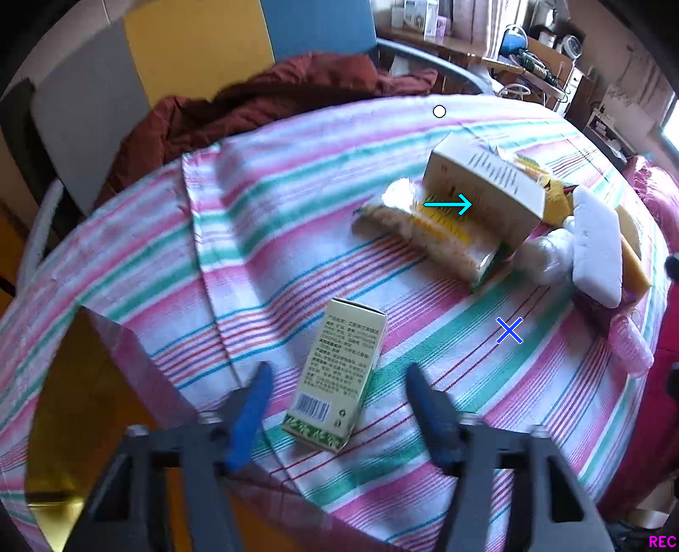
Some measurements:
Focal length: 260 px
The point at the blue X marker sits 15.5 centimeters from the camera.
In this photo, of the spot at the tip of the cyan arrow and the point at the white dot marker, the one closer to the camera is the spot at the tip of the cyan arrow.
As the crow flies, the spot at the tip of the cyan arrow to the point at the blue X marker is 9.9 centimeters.
